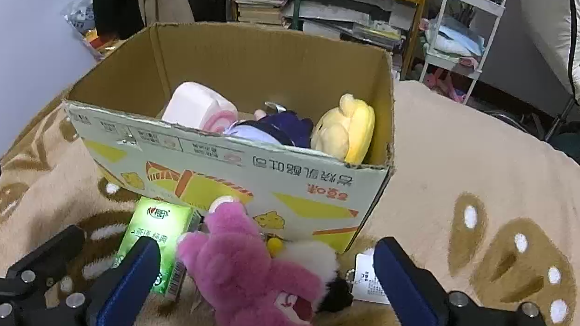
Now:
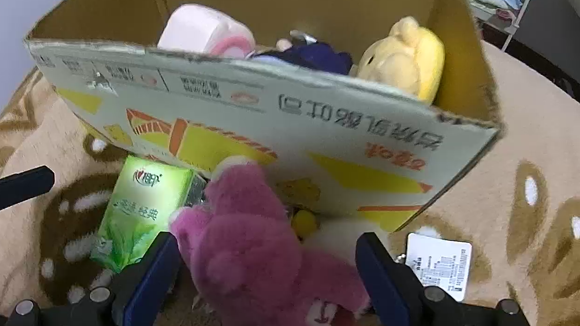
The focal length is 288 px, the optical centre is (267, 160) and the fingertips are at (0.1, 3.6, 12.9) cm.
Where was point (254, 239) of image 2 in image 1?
[238, 247]
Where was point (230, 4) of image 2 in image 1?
[219, 79]
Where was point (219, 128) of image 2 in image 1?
[215, 176]
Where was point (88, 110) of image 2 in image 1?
[111, 159]
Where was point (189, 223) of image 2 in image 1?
[191, 243]
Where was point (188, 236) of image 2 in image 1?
[191, 251]
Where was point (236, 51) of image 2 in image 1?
[224, 121]
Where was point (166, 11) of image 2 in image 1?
[167, 82]
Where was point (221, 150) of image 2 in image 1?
[215, 193]
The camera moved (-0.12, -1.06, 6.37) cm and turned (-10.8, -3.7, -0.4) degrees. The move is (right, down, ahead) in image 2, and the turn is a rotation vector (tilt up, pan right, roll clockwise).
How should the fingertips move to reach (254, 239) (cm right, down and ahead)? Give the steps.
Match in image 1: (238, 247)
Lens distortion: small
Corrected for the turn = (238, 247) rotated by (10.8, 3.7, 0.4) degrees = (257, 190)
Shift in y = 190 - 239 = -49 px
Pixels from centre = 190 - 160 = 30 px
Depth = (focal length × move down - pixels from centre × move ahead) / shift = (288 × (-1.06) - 30 × 6.37) / (-49) = (-305.28 - 191.1) / (-49) = -496.38 / (-49) = 10.1 cm
Right of the camera = (x - centre x) × depth / focal length = (254 - 267) × 10.1 / 288 = -0.5 cm
Down from the camera = (y - centre y) × depth / focal length = (239 - 160) × 10.1 / 288 = 2.8 cm
Offset = (right, down, depth) - fingertips = (-0.5, 2.8, 10.1) - (0.1, 3.6, 12.9) = (-0.6, -0.8, -2.8) cm
Is that point where the fingertips would close? maybe
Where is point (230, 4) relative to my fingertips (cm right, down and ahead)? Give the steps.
Match in image 1: (219, 79)
Lens distortion: too large to triangulate
Estimated depth ≈ 21.9 cm
Right of the camera ≈ -3.2 cm
Down from the camera ≈ -13.3 cm
Offset = (right, down, depth) - fingertips = (-3.2, -13.3, 21.9) - (0.1, 3.6, 12.9) = (-3.3, -16.9, 9.0) cm
Is that point where the fingertips would close? no
